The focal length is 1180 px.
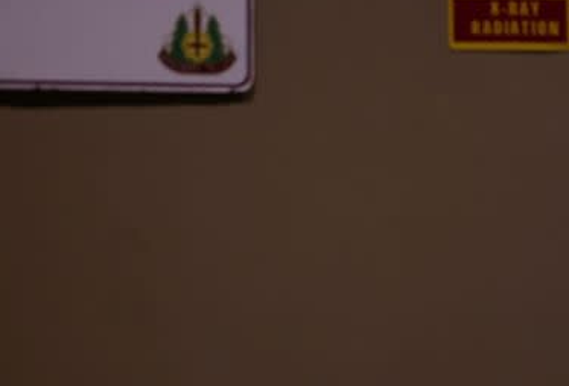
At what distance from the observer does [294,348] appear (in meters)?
1.93

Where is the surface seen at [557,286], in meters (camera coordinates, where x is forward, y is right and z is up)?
(1.98, 0.47, -0.16)

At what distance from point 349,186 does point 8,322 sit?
576 millimetres

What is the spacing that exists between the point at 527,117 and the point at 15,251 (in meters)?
0.86

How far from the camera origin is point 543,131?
6.50 feet

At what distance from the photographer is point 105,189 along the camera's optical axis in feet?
6.23

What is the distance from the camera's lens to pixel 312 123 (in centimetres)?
193

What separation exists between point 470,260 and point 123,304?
1.88ft

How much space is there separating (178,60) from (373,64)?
32 centimetres

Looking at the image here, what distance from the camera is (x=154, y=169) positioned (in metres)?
1.91

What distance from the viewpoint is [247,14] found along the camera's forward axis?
1.91m

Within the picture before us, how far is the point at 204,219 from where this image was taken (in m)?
1.91

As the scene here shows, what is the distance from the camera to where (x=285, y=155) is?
6.32 feet

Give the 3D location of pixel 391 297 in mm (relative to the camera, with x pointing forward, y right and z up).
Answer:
(1951, 178, -173)

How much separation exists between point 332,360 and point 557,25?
0.68 meters

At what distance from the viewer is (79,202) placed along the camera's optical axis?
74.6 inches

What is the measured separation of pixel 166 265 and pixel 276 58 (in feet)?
1.24

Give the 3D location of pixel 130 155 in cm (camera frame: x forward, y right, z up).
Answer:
(190, -24, 6)
